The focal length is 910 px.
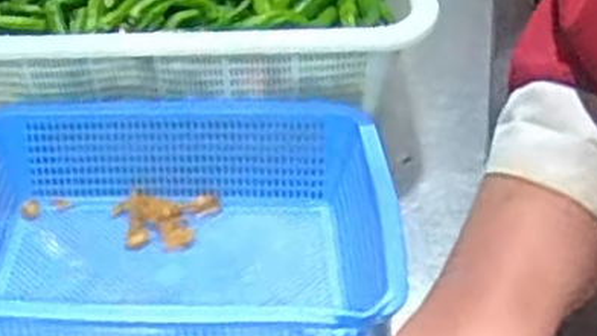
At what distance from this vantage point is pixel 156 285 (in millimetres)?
662

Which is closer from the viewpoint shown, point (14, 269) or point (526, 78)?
point (526, 78)

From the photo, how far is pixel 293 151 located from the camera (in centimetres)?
72.1

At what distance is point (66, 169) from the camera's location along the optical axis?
722 millimetres

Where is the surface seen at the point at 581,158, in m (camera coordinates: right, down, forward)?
(0.112, -0.004, 0.382)

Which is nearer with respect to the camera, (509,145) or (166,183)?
(509,145)

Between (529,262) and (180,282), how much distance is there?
347 millimetres

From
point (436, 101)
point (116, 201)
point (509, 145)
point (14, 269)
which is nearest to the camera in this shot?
point (509, 145)

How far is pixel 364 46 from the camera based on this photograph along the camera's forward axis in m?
0.676

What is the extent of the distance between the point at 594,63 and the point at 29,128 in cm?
46.6

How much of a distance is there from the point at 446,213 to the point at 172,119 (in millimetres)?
229

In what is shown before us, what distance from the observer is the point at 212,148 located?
723mm

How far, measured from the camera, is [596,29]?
38.1 cm

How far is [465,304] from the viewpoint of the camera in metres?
0.359

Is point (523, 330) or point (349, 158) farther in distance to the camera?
point (349, 158)

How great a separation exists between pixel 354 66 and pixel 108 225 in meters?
0.232

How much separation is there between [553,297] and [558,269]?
11 mm

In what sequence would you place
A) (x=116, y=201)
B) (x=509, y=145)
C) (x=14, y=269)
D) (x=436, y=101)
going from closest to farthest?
(x=509, y=145) → (x=14, y=269) → (x=116, y=201) → (x=436, y=101)

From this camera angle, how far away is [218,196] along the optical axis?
0.729 m

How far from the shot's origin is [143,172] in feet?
2.394

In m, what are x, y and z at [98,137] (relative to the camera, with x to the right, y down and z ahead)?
(-0.161, -0.024, 0.718)

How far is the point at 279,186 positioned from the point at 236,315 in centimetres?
19.7

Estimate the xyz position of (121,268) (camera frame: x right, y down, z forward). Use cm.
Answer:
(-13.4, 7.6, 68.3)
